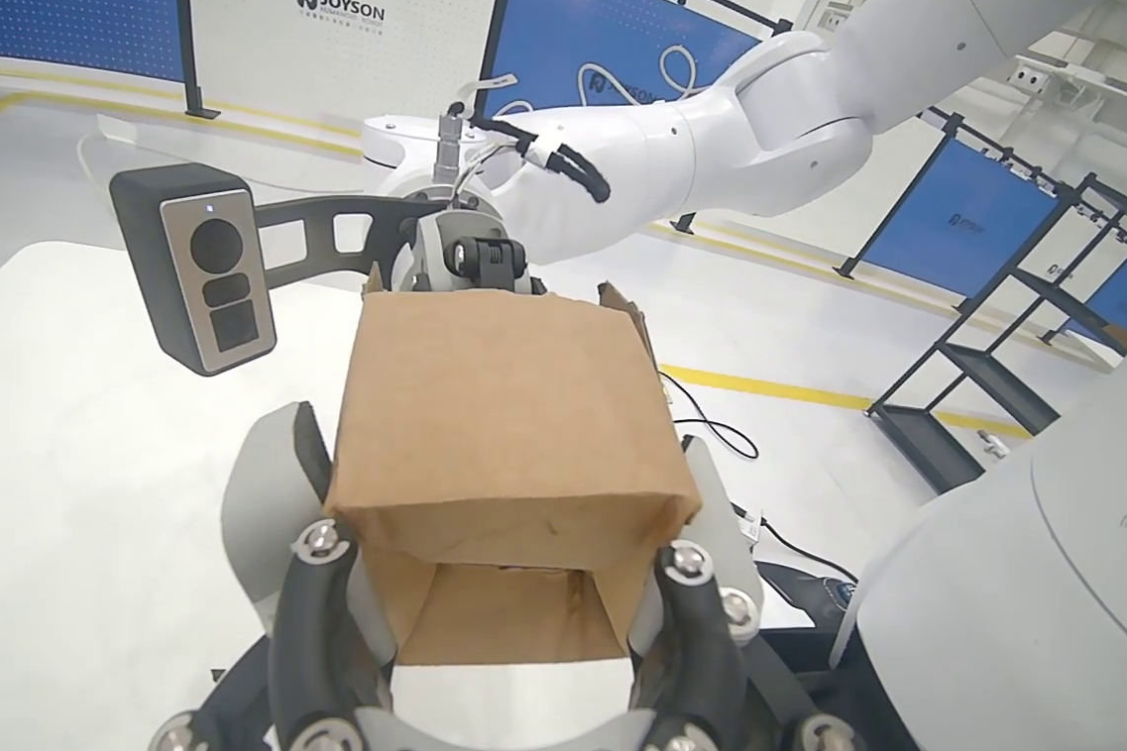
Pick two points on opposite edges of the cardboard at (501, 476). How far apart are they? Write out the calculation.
Physical size ~ 7.3 cm
Opposite edges: (333, 478), (691, 475)
Size in pixels = sqrt((691 - 333)**2 + (478 - 475)**2) = 358 px
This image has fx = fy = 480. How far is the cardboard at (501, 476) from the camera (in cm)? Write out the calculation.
Depth = focal length * physical size / size in pixels = 480 * 7.3 / 358 = 9.8 cm
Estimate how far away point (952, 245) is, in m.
3.246
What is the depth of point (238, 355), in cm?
17.8
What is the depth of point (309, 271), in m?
0.212
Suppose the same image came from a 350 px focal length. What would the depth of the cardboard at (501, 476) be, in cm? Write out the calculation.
Depth = focal length * physical size / size in pixels = 350 * 7.3 / 358 = 7.1 cm
